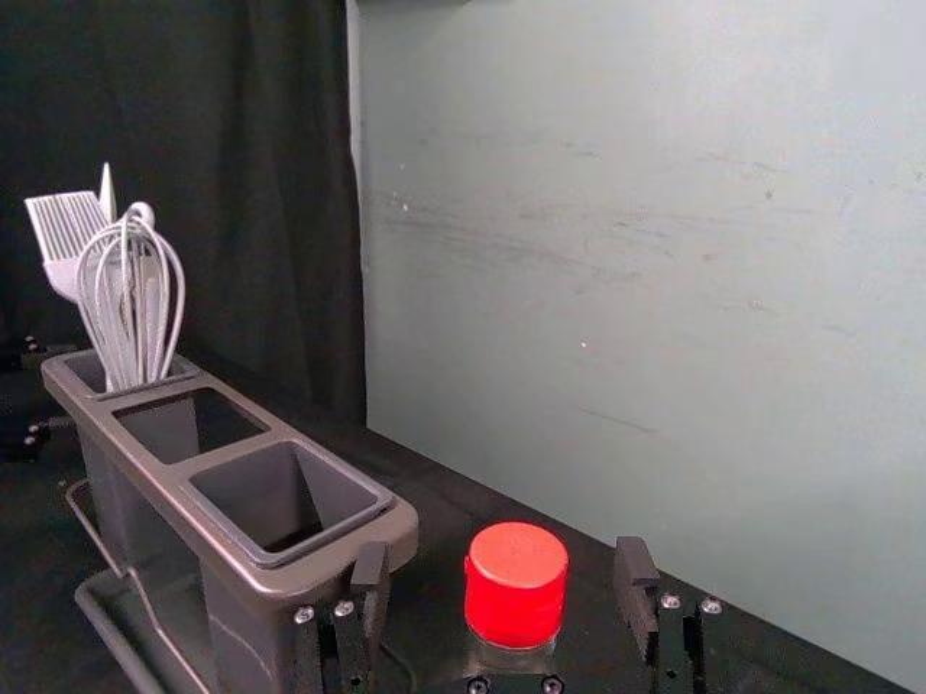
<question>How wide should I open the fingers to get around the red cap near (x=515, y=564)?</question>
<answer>My estimate is 0.028 m.</answer>
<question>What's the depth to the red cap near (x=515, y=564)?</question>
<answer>Estimated at 0.162 m.</answer>
